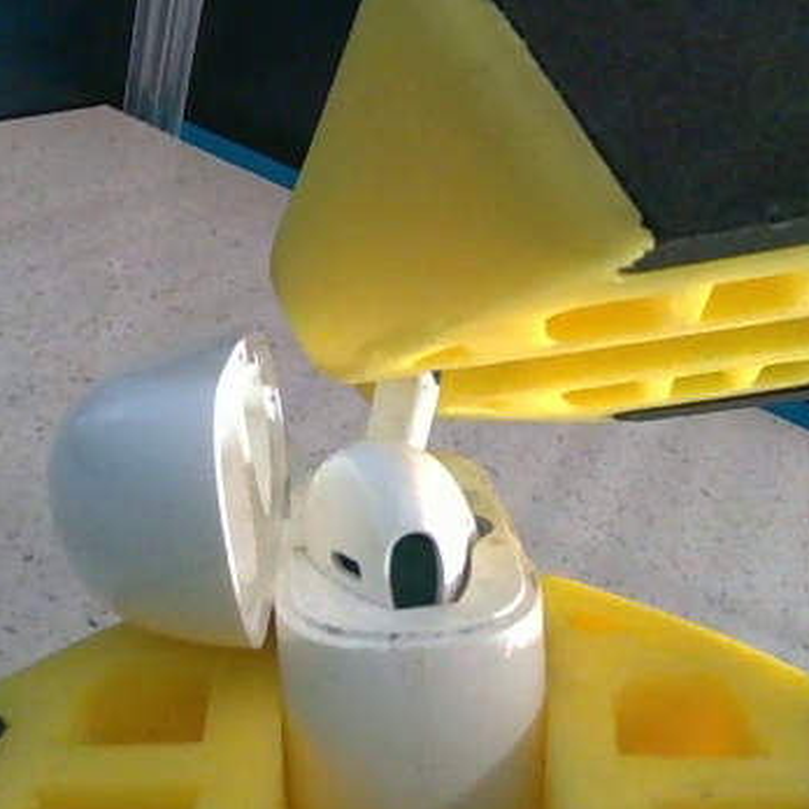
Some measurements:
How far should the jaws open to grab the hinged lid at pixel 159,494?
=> 0.02 m
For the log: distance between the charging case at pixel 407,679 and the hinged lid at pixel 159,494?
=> 0.02 m
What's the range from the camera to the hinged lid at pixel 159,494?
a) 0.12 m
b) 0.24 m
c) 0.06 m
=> c
